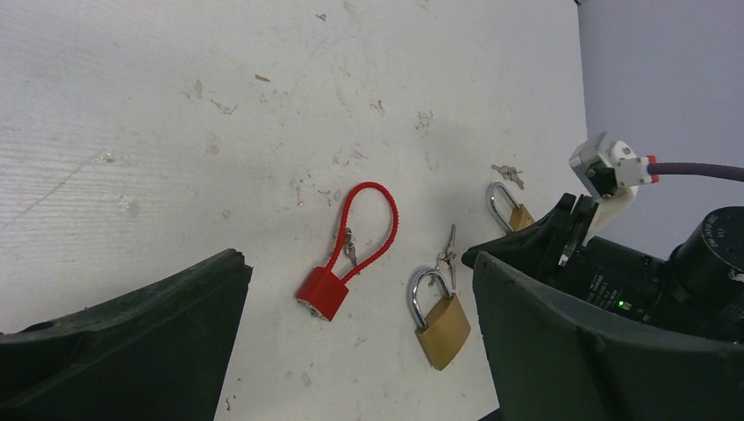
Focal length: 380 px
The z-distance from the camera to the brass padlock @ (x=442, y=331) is 15.6 inches.
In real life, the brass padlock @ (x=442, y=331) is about 3.9 inches long.
